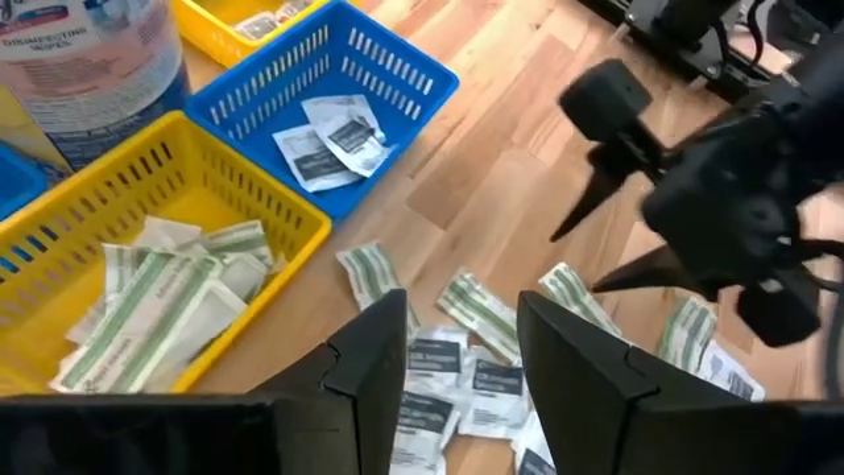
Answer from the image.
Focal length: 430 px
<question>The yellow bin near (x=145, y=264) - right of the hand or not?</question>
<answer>no</answer>
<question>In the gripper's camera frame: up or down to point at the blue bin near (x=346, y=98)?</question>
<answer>up</answer>
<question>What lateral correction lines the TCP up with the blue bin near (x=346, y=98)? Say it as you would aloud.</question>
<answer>left three inches</answer>
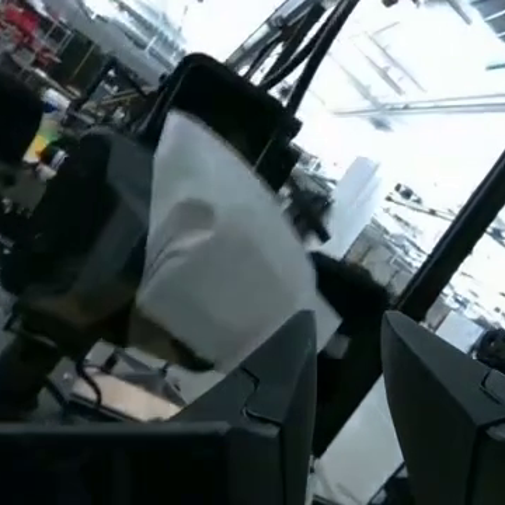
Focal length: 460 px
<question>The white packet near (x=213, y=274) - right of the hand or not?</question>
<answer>no</answer>
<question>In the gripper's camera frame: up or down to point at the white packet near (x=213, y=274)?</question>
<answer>up</answer>
